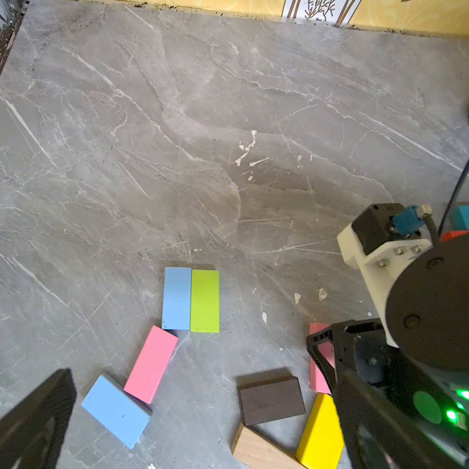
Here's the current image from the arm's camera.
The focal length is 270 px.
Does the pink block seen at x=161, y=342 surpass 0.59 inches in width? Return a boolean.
true
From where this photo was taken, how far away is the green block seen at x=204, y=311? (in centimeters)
27.9 centimeters.
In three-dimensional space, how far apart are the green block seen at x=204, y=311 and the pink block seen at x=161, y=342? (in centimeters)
Close to 5.0 centimeters.
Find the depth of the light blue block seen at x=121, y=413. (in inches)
Roughly 9.7 inches.
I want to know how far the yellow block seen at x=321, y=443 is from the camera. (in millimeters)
Looks like 245 millimeters.
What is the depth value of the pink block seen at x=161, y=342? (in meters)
0.267 meters.
